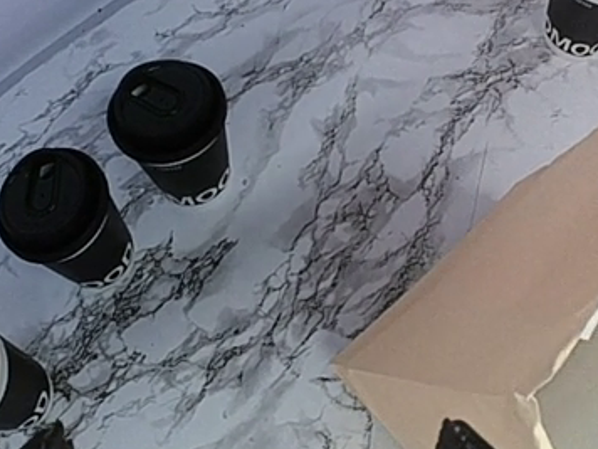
The round black lid at (167, 105) appears at a camera distance of 0.404 meters.
A gripper closing on the round black lid at (167, 105) needs an opening of about 0.086 meters.
